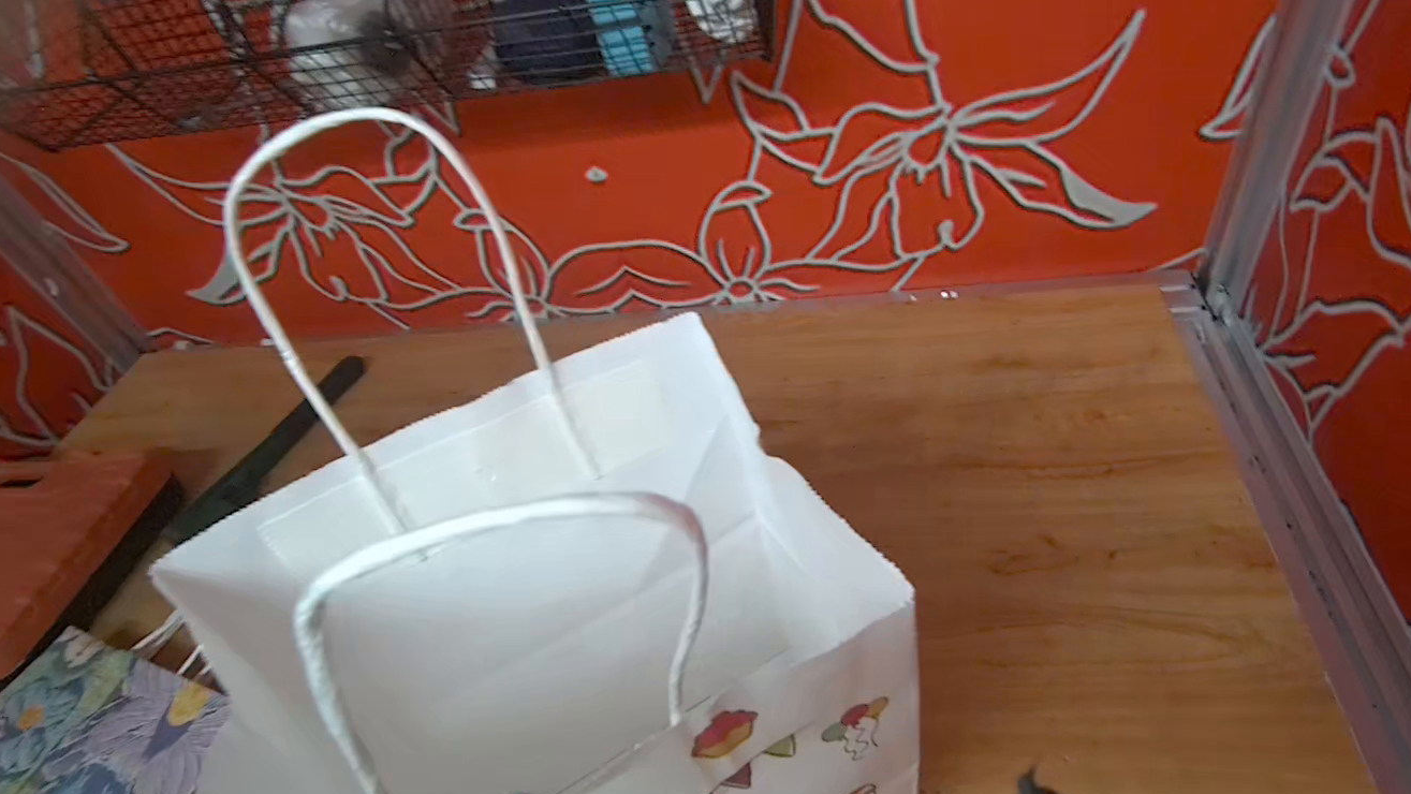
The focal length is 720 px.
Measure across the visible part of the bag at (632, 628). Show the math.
Actual span ≈ 27.6 cm
Endpoints: (153, 577), (916, 659)
Span in pixels = √((916 - 153)² + (659 - 577)²) = 767 px
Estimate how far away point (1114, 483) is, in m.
0.531
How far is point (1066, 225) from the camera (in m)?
0.691
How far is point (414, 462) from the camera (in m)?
0.307
